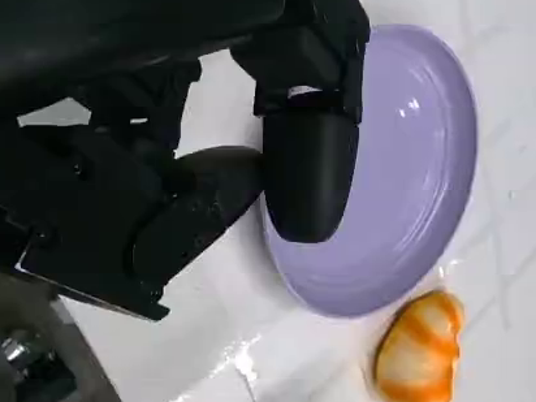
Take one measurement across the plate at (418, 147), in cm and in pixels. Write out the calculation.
True size ≈ 19.4 cm
Edges: (309, 306), (457, 58)
Size in pixels = √((457 - 309)² + (306 - 58)²) = 289 px
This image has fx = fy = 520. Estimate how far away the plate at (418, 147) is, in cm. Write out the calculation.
Distance from the camera = focal length × true size / size in pixels = 520 × 19.4 / 289 = 34.9 cm
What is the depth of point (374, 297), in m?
0.360
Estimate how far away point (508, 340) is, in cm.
54.4
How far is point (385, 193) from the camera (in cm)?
36.7
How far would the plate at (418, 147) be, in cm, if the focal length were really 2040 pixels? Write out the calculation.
Distance from the camera = focal length × true size / size in pixels = 2040 × 19.4 / 289 = 136.9 cm
